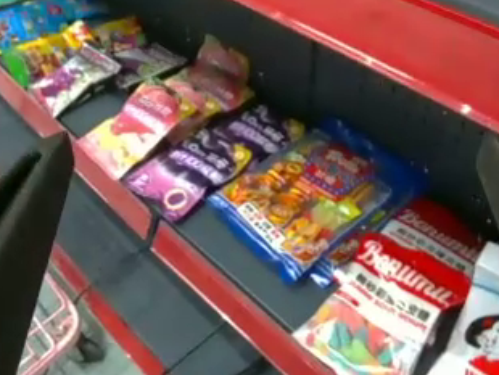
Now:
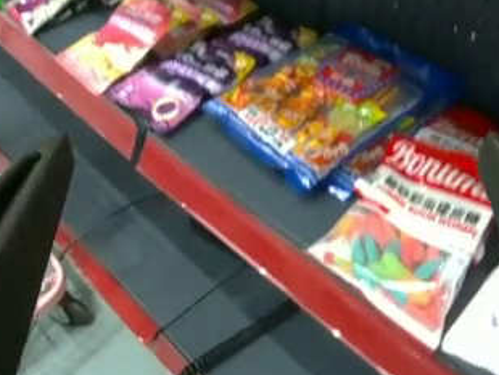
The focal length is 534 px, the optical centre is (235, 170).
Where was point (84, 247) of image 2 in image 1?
[97, 292]
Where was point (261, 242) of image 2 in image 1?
[255, 323]
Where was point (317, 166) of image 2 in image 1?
[302, 261]
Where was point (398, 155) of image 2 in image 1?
[368, 253]
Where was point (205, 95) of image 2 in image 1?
[209, 187]
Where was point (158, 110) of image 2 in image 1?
[169, 200]
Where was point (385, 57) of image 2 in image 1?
[362, 154]
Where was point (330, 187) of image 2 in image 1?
[313, 275]
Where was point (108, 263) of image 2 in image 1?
[118, 307]
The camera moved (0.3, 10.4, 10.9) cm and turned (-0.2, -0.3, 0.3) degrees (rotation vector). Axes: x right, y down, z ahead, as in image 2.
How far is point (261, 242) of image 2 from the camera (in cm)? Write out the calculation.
In image 1: (255, 323)
Lens distortion: small
With the camera's turn undone = (255, 323) rotated by (0.2, 0.3, -0.3) degrees = (259, 321)
Shift in y = 321 - 242 = 79 px
Pixels from centre = 321 - 170 = 151 px
Depth = (focal length * move down - pixels from centre * move ahead) / shift = (534 * 10.4 - 151 * 10.9) / 79 = (5553.6 - 1645.9) / 79 = 3907.7 / 79 = 49.5 cm
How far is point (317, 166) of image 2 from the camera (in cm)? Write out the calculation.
In image 1: (302, 261)
Lens distortion: small
With the camera's turn undone = (302, 261) rotated by (0.2, 0.3, -0.3) degrees = (305, 259)
Shift in y = 259 - 166 = 93 px
Pixels from centre = 259 - 170 = 89 px
Depth = (focal length * move down - pixels from centre * move ahead) / shift = (534 * 10.4 - 89 * 10.9) / 93 = (5553.6 - 970.1) / 93 = 4583.5 / 93 = 49.3 cm
